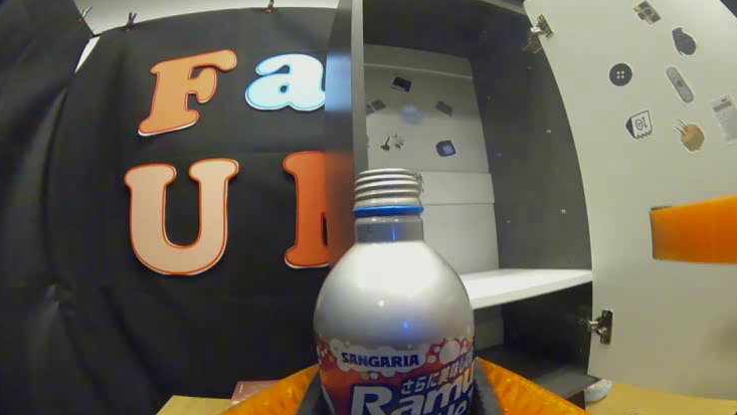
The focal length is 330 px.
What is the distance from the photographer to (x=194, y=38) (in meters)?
0.58

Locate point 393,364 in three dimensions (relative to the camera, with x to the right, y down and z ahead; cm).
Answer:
(0.6, 5.4, 8.8)

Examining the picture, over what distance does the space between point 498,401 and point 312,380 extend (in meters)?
0.07

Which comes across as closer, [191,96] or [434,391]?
[434,391]

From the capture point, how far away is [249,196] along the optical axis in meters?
0.58

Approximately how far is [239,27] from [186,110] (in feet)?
0.88

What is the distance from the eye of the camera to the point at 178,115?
0.56 m

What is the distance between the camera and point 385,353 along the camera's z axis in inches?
3.49

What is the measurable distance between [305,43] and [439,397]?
0.77m

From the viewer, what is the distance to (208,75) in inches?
23.04

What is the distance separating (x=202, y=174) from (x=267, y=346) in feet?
1.25

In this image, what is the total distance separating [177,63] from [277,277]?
1.887 ft

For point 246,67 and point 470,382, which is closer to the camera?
point 470,382

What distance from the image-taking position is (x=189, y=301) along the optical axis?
0.51 metres

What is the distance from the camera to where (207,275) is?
1.740 feet

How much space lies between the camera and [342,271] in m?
0.11

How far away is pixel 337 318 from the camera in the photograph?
9.8 cm

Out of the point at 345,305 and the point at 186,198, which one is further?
the point at 186,198

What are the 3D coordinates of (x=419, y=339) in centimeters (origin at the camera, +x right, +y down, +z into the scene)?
(1.5, 4.5, 8.9)

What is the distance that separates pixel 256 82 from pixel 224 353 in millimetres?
603

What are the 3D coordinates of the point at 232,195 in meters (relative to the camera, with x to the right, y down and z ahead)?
(-0.252, -0.027, 0.567)
